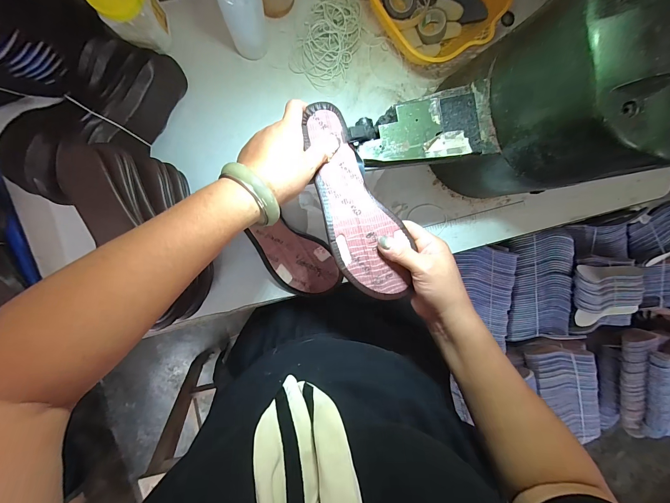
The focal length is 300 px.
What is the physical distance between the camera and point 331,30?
1.633ft

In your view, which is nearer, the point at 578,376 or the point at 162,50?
the point at 162,50

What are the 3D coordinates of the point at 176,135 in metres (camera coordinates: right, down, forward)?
(-0.266, -0.194, 0.511)

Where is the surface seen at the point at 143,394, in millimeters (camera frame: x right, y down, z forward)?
(-839, 626, 1336)

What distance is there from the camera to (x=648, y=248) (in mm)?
1162

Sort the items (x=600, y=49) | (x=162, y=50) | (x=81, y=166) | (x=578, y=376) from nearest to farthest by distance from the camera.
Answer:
(x=600, y=49), (x=81, y=166), (x=162, y=50), (x=578, y=376)

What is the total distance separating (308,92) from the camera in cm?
52.2

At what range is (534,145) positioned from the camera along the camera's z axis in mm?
334

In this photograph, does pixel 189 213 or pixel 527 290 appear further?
pixel 527 290

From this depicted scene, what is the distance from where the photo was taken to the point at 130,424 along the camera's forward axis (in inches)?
52.65

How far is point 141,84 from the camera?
0.438m

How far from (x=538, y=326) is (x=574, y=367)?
7.37 inches

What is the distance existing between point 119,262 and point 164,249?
0.099 feet

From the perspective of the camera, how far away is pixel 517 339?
3.709 ft

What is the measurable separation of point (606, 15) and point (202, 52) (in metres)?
0.522

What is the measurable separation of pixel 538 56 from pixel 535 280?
1.021m

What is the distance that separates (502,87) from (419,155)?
121mm

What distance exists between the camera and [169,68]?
18.35 inches

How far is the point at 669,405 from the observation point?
3.661 ft

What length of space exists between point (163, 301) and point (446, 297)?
0.267 m

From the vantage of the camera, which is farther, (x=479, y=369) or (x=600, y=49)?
(x=479, y=369)

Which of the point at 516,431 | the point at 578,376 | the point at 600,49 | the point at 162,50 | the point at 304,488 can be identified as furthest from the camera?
the point at 578,376

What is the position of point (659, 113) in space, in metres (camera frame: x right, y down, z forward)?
(0.267, -0.114, 0.249)
